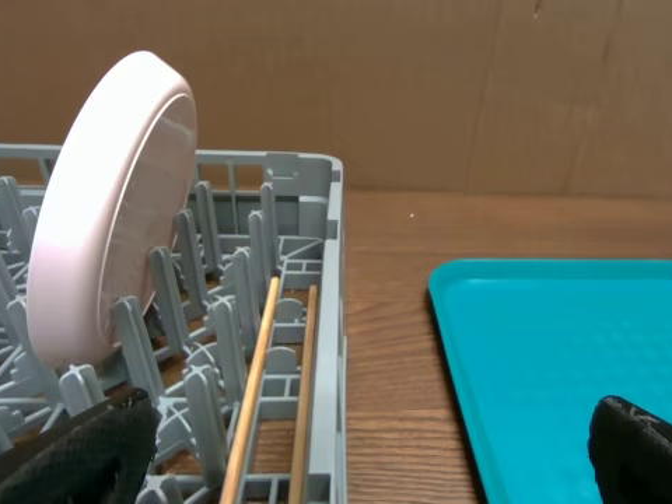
Relative to my fingers, the teal tray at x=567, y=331 is on my right.
The forward offset of the teal tray from the gripper's fingertips along the tool axis is 239 millimeters.
